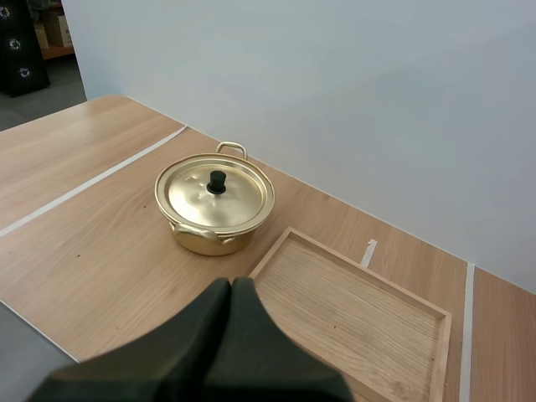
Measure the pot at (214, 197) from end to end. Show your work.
True span ≈ 16.6 cm
Edge pixels: (193, 155), (243, 247)
Span in pixels = √((243 − 193)² + (247 − 155)²) = 105 px
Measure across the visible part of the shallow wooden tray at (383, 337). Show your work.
True span ≈ 26.0 cm
Edge pixels: (251, 274), (444, 378)
Span in pixels = √((444 − 251)² + (378 − 274)²) = 219 px
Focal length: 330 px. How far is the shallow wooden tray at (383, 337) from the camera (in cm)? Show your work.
Distance from the camera = focal length × true span / span in pixels = 330 × 26.0 / 219 = 39.2 cm
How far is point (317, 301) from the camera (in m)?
0.436
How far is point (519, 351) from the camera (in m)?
0.446
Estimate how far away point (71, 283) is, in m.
0.400
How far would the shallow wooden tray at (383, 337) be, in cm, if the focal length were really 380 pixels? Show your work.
Distance from the camera = focal length × true span / span in pixels = 380 × 26.0 / 219 = 45.1 cm
